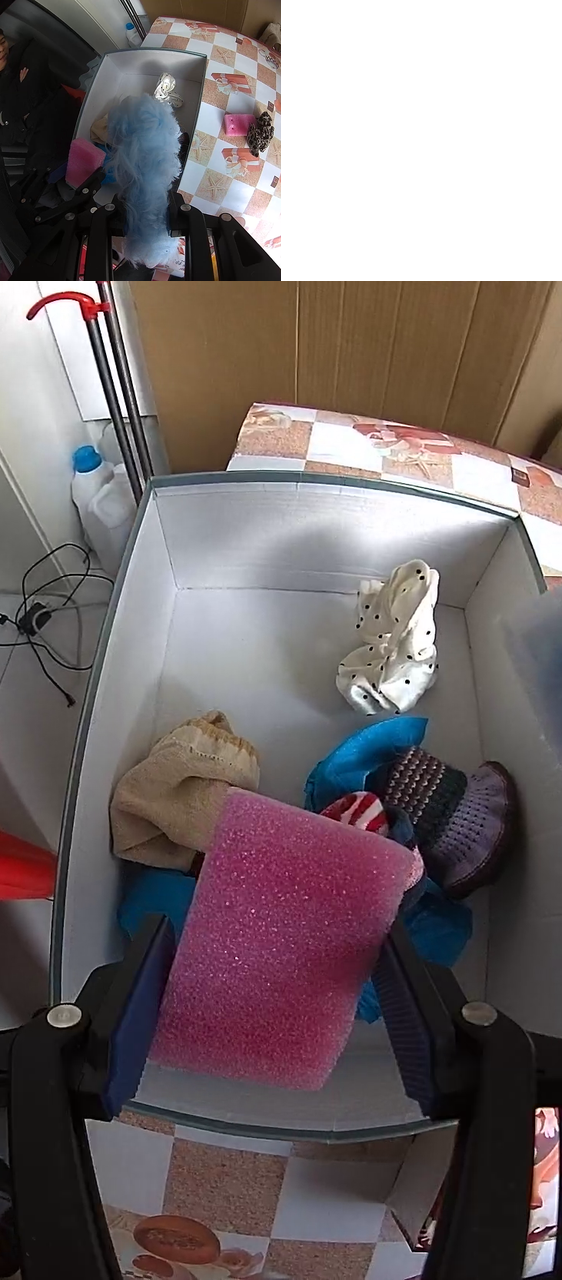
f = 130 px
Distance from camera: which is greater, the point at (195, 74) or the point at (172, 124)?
The point at (195, 74) is deeper.
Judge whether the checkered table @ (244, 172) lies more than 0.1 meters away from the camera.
Yep.
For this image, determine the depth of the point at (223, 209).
Its depth is about 0.211 meters.
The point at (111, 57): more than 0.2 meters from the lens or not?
Yep.
